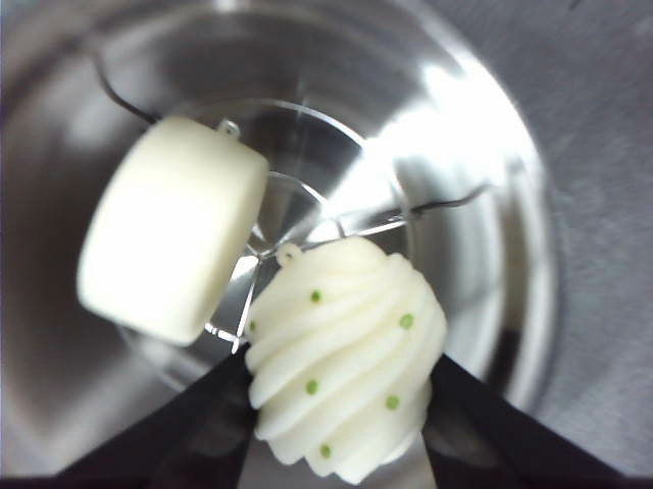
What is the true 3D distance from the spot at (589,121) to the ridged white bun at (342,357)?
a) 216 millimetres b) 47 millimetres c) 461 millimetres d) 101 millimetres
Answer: a)
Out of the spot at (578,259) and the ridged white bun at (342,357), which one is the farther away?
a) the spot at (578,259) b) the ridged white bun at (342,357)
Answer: a)
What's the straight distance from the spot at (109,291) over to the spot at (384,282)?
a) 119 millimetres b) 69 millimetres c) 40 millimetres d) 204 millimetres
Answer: b)
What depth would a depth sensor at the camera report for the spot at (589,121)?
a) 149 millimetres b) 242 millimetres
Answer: b)
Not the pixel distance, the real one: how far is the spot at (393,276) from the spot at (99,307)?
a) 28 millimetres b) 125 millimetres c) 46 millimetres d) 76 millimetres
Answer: d)
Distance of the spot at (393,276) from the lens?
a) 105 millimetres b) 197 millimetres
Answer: a)
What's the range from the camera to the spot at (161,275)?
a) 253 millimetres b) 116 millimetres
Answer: b)
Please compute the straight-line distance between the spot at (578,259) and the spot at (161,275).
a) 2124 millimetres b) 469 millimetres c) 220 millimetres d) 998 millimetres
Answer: c)
